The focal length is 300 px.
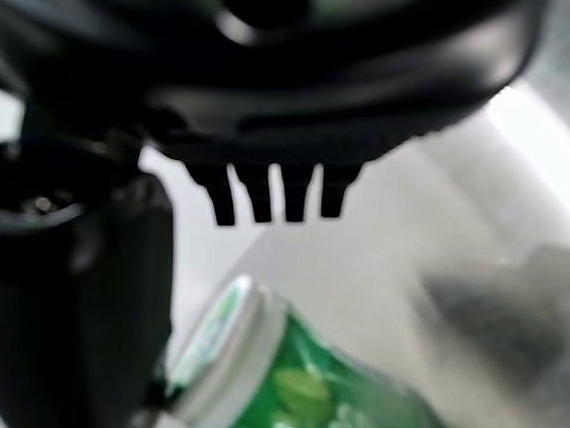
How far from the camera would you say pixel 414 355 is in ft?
0.567

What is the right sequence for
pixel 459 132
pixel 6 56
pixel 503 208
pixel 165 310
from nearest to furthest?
pixel 6 56
pixel 165 310
pixel 503 208
pixel 459 132

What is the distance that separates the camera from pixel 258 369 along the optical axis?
0.313ft

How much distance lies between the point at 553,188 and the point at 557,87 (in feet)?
0.283

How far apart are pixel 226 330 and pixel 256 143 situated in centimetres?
6.3

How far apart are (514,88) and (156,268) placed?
11.31 inches

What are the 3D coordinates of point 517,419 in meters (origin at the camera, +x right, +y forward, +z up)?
(0.088, 0.109, -0.078)

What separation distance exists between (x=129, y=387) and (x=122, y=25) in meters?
0.069

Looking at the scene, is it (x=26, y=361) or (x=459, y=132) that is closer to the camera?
(x=26, y=361)

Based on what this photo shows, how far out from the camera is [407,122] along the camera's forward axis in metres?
0.063

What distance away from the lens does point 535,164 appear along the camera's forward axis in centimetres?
17.1

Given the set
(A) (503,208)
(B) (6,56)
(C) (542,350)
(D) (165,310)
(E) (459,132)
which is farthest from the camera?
(E) (459,132)

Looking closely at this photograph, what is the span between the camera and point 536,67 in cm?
22.2

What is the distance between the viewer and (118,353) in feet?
0.202

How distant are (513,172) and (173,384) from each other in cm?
21.2

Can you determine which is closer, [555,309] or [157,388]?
[157,388]

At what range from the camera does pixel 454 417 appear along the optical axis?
12.9cm

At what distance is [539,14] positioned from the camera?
0.166 feet

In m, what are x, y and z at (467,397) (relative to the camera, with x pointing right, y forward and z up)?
(0.082, 0.130, -0.082)

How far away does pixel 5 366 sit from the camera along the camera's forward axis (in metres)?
0.056

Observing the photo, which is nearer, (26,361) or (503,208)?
(26,361)

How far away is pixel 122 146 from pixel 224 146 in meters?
0.020

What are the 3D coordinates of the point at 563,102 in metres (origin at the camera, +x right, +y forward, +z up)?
(0.167, 0.178, 0.067)
